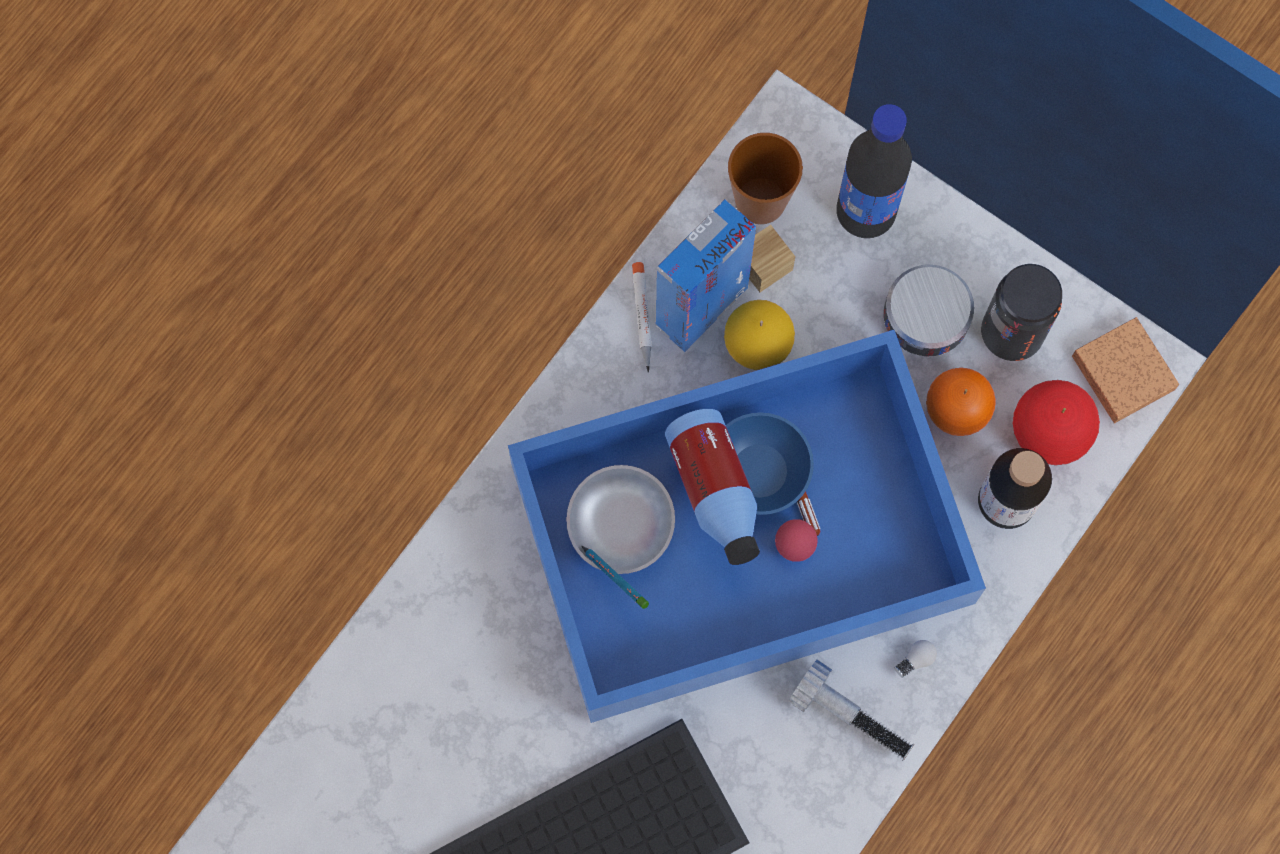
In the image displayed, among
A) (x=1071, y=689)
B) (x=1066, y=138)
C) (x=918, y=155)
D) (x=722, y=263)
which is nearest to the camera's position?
(x=722, y=263)

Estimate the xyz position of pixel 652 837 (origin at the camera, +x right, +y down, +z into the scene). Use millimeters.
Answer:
(11, 376, 2236)

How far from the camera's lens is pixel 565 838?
2.236 meters

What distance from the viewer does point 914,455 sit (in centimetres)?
232.5

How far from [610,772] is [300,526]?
1.111 m

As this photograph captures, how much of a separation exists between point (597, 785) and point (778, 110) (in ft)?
2.289

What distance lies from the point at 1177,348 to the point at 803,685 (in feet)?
1.657

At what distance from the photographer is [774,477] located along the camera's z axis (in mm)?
2328

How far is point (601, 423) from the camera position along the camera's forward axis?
2.276 m

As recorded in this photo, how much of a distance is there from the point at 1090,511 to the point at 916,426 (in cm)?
19.9

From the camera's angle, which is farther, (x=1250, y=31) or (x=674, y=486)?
(x=1250, y=31)

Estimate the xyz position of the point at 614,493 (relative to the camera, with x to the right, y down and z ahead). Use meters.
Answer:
(-0.024, 0.063, 2.304)

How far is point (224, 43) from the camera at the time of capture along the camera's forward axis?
3.443m

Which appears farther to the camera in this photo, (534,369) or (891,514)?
(534,369)

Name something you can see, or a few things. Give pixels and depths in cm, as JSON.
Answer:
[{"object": "box", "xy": [1125, 370], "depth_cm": 234.5}, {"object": "marker", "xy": [642, 311], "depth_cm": 237.2}]

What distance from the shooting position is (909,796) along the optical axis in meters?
3.166

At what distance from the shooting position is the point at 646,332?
2.366 m

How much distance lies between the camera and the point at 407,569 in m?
2.316
